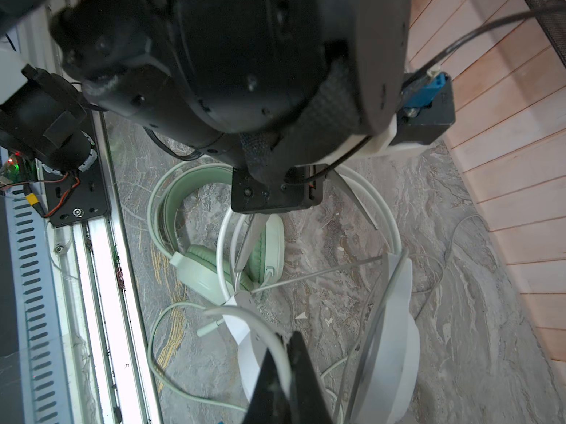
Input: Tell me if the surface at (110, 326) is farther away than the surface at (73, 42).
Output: Yes.
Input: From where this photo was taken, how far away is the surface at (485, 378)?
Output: The range from the camera to the surface at (485, 378) is 46.8 cm.
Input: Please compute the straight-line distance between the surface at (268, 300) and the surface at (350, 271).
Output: The estimated distance from the surface at (350, 271) to the surface at (268, 300) is 15.6 cm.
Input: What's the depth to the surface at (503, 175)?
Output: The camera sees the surface at (503, 175) at a depth of 54.3 cm.
